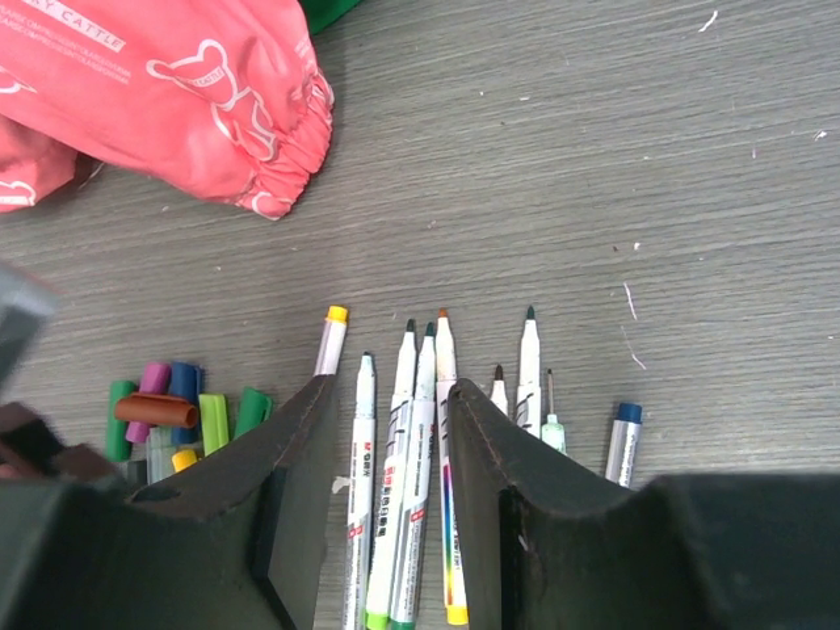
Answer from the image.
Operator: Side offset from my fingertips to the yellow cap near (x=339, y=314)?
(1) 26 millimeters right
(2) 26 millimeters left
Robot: 2
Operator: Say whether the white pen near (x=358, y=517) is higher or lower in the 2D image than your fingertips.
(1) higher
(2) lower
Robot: 2
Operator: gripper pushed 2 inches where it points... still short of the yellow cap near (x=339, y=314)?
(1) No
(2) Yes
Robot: 2
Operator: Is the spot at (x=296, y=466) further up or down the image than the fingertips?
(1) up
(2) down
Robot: 2
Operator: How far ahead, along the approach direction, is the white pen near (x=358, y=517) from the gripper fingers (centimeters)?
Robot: 1.2 centimeters
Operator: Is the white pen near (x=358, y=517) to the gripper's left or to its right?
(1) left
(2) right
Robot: 1
